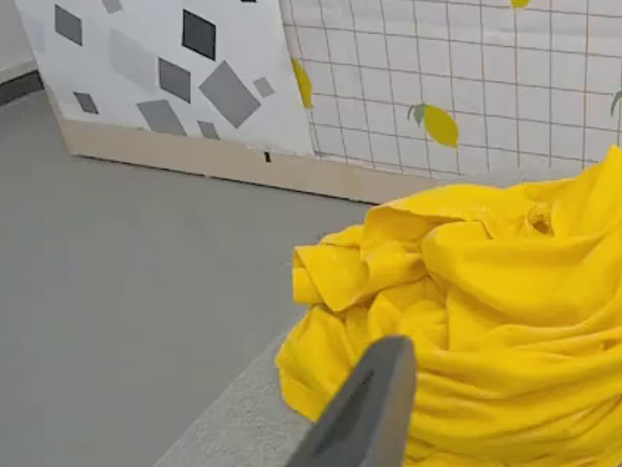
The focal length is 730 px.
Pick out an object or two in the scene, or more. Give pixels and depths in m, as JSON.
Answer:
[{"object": "garment", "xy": [528, 309], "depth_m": 0.274}]

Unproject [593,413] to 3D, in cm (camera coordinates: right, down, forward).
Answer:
(10.1, 6.5, 24.8)

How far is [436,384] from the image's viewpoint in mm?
264

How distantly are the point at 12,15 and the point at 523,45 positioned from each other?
1.34 metres

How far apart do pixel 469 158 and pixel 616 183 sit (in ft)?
2.74

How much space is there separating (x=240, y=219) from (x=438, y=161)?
37.0 cm

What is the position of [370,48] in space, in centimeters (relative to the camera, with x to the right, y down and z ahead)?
(9.0, -27.6, 112.6)

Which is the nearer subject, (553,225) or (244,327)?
(553,225)

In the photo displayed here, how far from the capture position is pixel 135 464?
0.88 metres

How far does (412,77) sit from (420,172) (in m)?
0.15

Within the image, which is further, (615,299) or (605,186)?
(605,186)

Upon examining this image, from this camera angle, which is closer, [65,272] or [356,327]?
[356,327]

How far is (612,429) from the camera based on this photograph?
24.8cm

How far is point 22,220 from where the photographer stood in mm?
1479

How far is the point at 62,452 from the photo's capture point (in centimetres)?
93.6

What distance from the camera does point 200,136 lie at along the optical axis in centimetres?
141.3

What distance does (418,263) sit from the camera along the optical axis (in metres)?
0.32

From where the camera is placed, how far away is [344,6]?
111.3cm
